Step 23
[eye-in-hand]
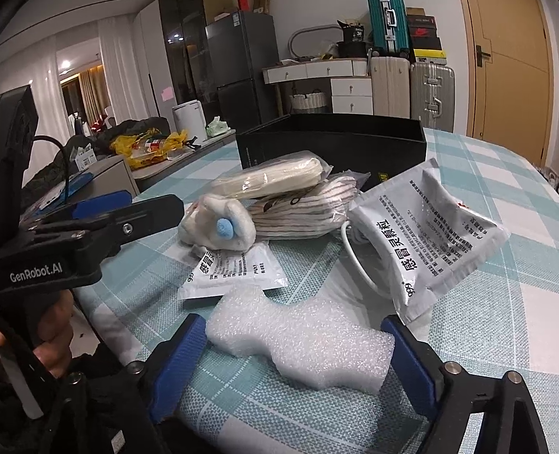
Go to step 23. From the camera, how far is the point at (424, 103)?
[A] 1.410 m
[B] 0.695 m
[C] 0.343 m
[A] 1.410 m

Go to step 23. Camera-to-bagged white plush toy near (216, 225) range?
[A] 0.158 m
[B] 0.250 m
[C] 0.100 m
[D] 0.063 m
[A] 0.158 m

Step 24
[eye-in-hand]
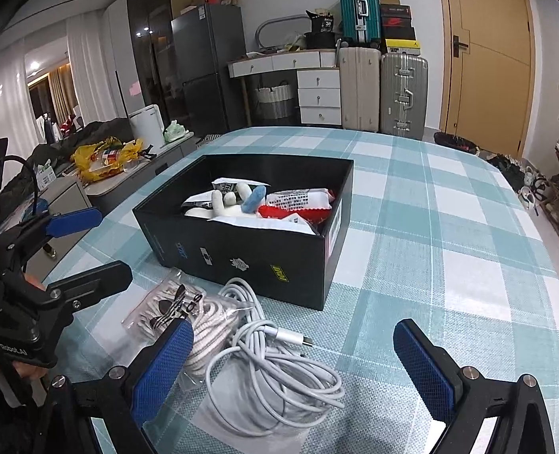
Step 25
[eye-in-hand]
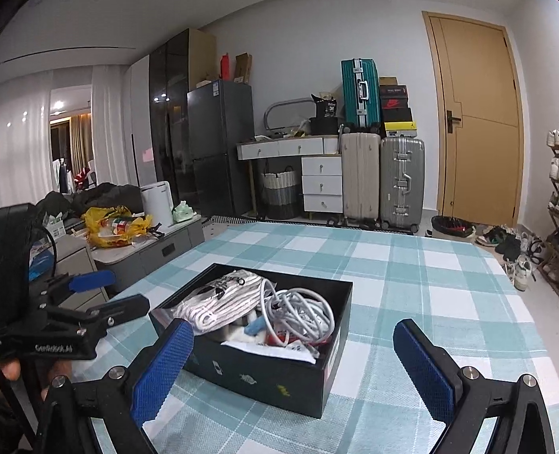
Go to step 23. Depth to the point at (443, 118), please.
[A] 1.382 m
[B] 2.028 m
[A] 1.382 m

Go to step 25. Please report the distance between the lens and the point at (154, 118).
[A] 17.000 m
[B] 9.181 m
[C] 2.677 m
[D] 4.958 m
[C] 2.677 m

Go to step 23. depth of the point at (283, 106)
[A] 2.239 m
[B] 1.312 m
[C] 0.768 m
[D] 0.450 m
[A] 2.239 m

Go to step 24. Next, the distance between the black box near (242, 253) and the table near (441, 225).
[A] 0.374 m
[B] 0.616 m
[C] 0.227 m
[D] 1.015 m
[C] 0.227 m

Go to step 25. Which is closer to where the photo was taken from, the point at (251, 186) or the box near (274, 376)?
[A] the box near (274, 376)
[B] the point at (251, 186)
[A] the box near (274, 376)

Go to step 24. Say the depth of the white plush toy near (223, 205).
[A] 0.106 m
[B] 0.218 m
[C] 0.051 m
[B] 0.218 m

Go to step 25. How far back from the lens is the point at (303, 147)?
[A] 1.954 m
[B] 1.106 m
[A] 1.954 m

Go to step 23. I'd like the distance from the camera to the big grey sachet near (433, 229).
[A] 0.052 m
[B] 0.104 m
[B] 0.104 m

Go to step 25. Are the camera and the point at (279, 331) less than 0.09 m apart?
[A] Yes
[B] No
[B] No

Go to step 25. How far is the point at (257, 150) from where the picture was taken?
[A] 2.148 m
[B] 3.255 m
[A] 2.148 m

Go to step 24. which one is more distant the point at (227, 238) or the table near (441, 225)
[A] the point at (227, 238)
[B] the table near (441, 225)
[B] the table near (441, 225)

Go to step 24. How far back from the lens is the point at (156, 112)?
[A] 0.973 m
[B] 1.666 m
[A] 0.973 m

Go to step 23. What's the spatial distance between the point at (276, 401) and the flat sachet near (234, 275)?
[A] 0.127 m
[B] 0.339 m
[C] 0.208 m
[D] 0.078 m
[D] 0.078 m

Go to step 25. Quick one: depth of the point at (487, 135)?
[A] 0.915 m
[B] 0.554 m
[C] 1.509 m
[C] 1.509 m

